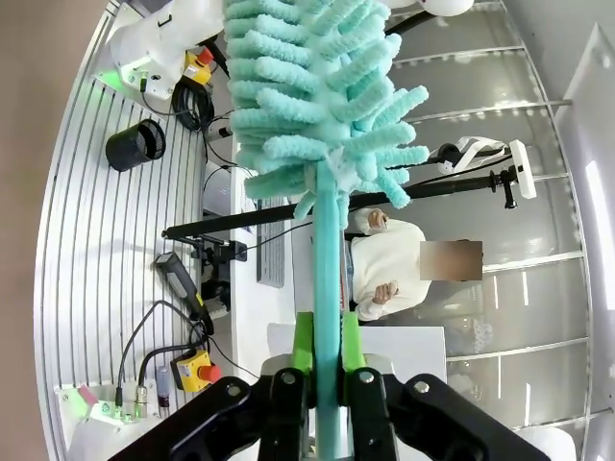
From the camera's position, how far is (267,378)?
0.349 ft

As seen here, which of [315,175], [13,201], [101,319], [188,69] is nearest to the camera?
[315,175]

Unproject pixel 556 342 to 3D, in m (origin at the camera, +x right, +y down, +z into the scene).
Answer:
(1.744, 0.747, 1.930)

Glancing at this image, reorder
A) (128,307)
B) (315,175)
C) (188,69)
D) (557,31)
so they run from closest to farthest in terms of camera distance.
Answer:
(315,175) < (128,307) < (188,69) < (557,31)

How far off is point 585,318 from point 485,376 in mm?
857

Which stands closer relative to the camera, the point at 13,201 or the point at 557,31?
the point at 13,201

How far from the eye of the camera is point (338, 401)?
116 mm

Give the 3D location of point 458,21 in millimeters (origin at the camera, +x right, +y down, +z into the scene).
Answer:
(1353, -1939, 2519)

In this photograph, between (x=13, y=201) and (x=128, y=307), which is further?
(x=128, y=307)

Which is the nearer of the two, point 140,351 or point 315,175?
point 315,175

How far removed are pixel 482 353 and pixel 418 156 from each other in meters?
2.483

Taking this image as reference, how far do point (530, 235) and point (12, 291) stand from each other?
103.63 inches

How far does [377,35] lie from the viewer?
116 mm

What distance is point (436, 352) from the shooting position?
0.586m

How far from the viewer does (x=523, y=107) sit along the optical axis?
222.0 centimetres

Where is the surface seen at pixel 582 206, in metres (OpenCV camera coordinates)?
(1.983, -0.212, 1.962)

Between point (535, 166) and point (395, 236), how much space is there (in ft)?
4.475

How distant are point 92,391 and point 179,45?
67.7cm

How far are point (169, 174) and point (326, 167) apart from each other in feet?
2.491

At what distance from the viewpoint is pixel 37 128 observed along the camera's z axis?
1.093 feet

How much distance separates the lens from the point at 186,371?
68.1cm

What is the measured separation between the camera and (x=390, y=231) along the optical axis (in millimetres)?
1801

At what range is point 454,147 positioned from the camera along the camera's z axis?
48.93 inches
